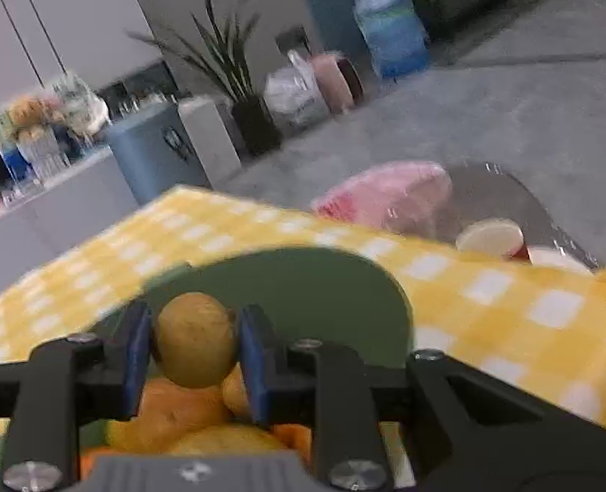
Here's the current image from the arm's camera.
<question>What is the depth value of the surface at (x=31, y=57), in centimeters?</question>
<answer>174.8cm</answer>
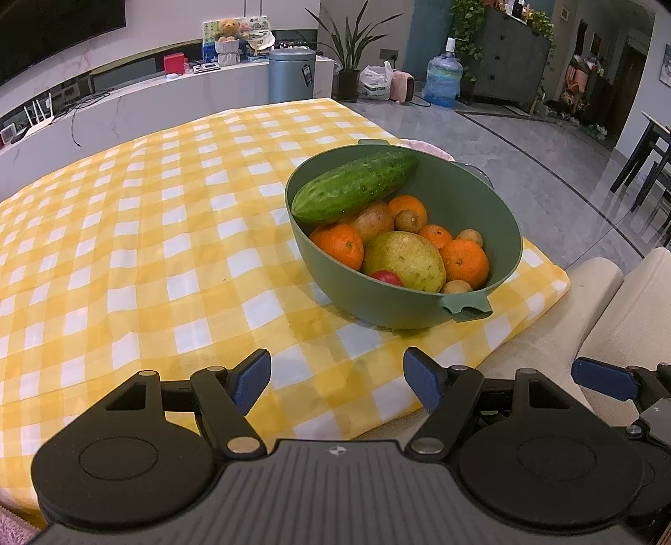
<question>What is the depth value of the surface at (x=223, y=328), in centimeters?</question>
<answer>23.7cm</answer>
